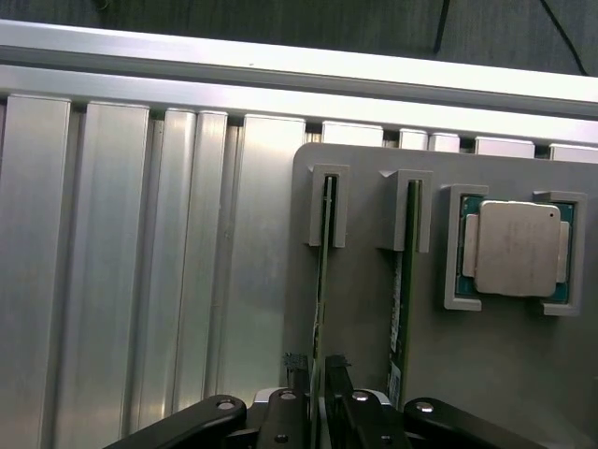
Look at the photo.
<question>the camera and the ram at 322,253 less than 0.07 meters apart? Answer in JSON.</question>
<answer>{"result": false}</answer>
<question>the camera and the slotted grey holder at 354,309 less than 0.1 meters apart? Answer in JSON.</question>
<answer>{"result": false}</answer>
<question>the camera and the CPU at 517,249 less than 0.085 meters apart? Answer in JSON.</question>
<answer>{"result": false}</answer>
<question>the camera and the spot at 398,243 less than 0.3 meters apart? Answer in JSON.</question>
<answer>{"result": true}</answer>
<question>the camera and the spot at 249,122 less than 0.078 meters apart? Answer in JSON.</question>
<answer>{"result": false}</answer>
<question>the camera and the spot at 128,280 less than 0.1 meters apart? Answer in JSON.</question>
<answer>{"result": false}</answer>
